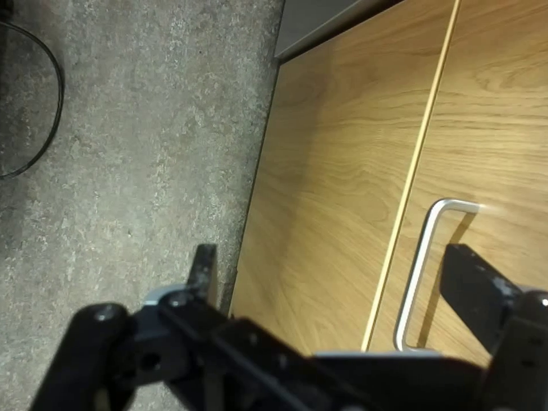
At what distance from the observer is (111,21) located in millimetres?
877

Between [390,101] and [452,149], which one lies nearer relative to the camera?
[452,149]

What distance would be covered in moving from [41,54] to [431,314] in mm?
910

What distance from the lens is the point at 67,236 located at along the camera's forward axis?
93.4 centimetres

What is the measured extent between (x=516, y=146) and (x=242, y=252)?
0.667 meters

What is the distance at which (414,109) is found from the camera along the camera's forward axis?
14.35 inches

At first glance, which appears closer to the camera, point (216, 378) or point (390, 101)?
point (216, 378)

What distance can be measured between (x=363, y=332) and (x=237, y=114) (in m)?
0.707

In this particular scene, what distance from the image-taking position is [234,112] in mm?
974

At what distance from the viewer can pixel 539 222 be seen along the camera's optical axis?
9.27 inches

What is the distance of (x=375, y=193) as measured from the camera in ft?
1.307

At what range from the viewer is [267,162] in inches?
32.62

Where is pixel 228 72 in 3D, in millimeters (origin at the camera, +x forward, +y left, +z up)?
(954, 105, 306)

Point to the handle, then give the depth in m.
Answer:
[418, 274], 0.286 m

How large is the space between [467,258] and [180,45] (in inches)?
35.48

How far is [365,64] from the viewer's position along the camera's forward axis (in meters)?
0.479

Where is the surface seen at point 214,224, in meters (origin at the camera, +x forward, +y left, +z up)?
(1.008, 0.144, -0.045)

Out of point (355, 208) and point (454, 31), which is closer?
point (454, 31)
